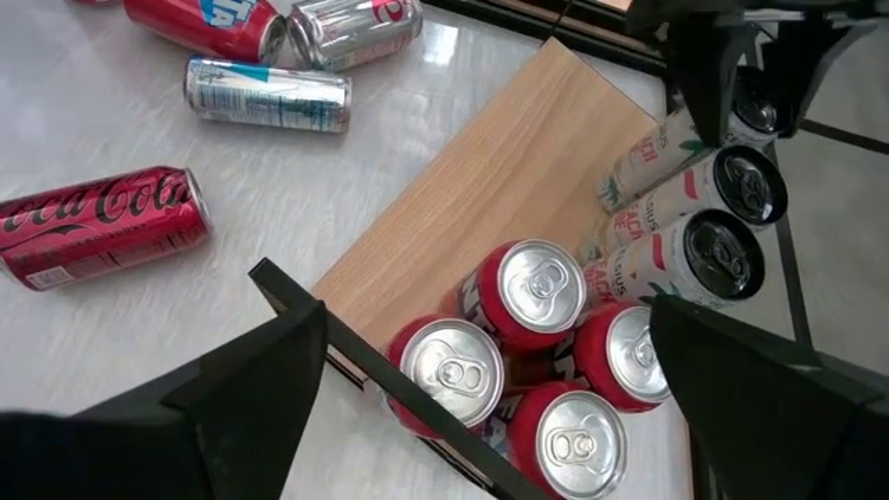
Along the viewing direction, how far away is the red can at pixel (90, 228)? 29.5 cm
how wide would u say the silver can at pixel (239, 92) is 4.6 cm
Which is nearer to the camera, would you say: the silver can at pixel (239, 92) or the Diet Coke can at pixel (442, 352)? the Diet Coke can
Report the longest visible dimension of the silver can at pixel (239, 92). 13.2 cm
